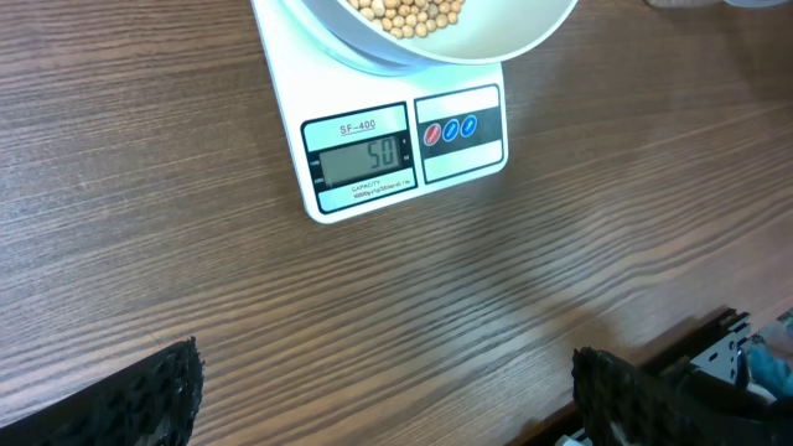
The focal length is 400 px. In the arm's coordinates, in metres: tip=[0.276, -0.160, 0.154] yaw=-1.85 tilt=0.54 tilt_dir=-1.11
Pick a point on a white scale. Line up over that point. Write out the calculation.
White scale: pixel (394, 128)
Where the gripper would land: (286, 252)
Gap right in the picture ~ 0.063 m
Gap up in the picture ~ 0.077 m
Picture right, in the arm's axes = (cos(yaw), sin(yaw)) = (cos(-1.85), sin(-1.85)) = (-0.276, -0.961)
Picture up, in the arm's axes = (-sin(yaw), cos(yaw)) = (0.961, -0.276)
Move = gap right * picture right + gap up * picture up = 0.063 * (-0.276, -0.961) + 0.077 * (0.961, -0.276) = (0.057, -0.082) m
New position = tip + move = (0.276, -0.160) + (0.057, -0.082) = (0.333, -0.242) m
Distance to move = sqrt(0.057**2 + (-0.082)**2) = 0.100 m
Lined up before moving (within 0.02 m)? 0.100 >= 0.02, so no
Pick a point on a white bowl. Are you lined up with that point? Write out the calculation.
White bowl: pixel (502, 26)
Where the gripper would land: (286, 252)
Gap right in the picture ~ 0.103 m
Gap up in the picture ~ 0.126 m
Picture right, in the arm's axes = (cos(yaw), sin(yaw)) = (cos(-1.85), sin(-1.85)) = (-0.276, -0.961)
Picture up, in the arm's axes = (-sin(yaw), cos(yaw)) = (0.961, -0.276)
Move = gap right * picture right + gap up * picture up = 0.103 * (-0.276, -0.961) + 0.126 * (0.961, -0.276) = (0.093, -0.134) m
New position = tip + move = (0.276, -0.160) + (0.093, -0.134) = (0.369, -0.294) m
Distance to move = sqrt(0.093**2 + (-0.134)**2) = 0.163 m
Lined up (within 0.02 m)? 0.163 >= 0.02, so no
